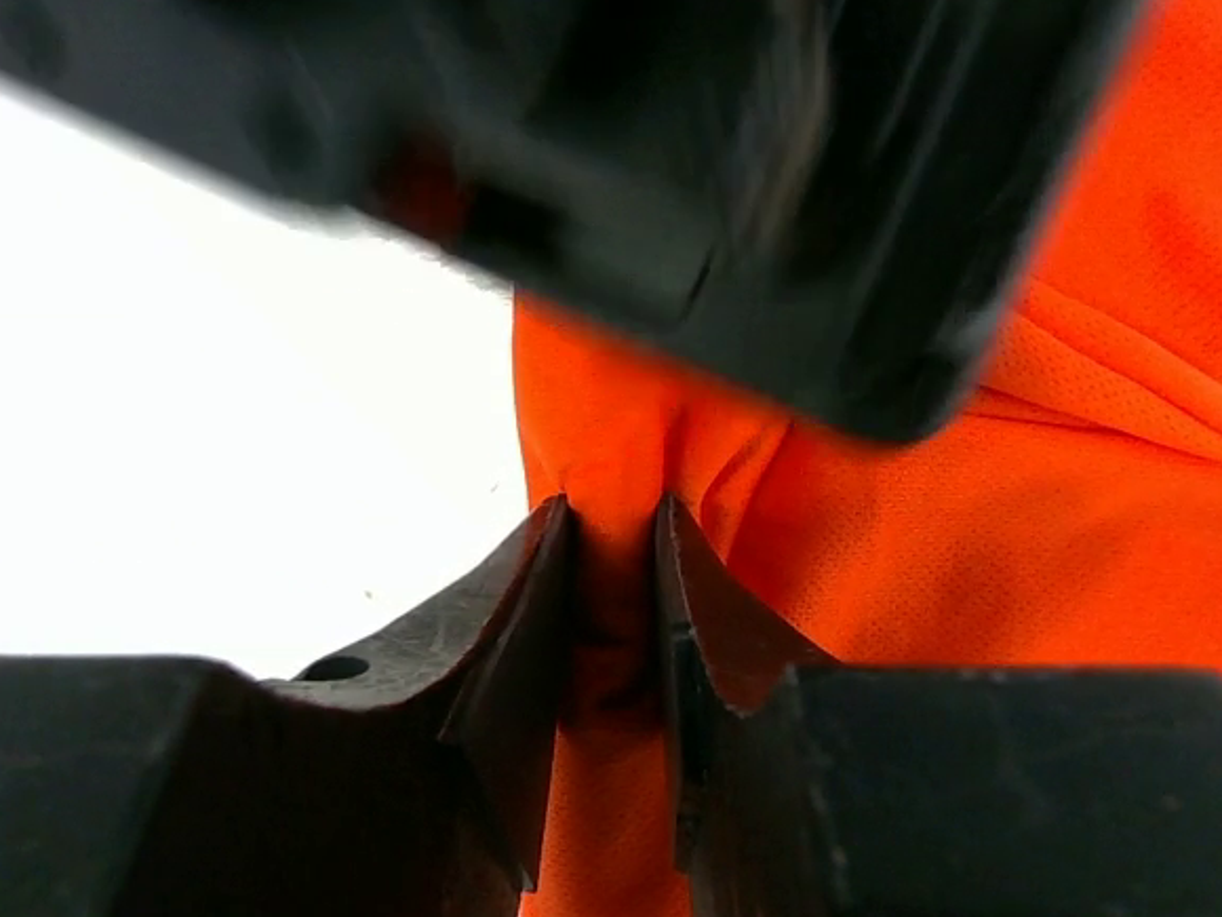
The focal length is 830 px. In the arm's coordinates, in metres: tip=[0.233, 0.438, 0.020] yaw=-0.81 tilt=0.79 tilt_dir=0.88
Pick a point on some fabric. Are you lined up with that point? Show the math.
Fabric: pixel (1105, 509)
Going straight down, the gripper lands at: (613, 522)
Gap right in the image ≈ 0.088 m
Gap up in the image ≈ 0.004 m
Image right, in the arm's axes = (cos(yaw), sin(yaw)) = (cos(-0.81), sin(-0.81)) = (0.689, -0.724)
Image up, in the arm's axes = (-sin(yaw), cos(yaw)) = (0.724, 0.689)
Move = gap right · image right + gap up · image up = 0.088 · (0.689, -0.724) + 0.004 · (0.724, 0.689) = (0.064, -0.061) m
Target = tip + move = (0.233, 0.438) + (0.064, -0.061) = (0.297, 0.377) m
Length of the move = √(0.064² + (-0.061)²) = 0.088 m
Lined up (within 0.02 m)? 0.088 ≥ 0.02, so no
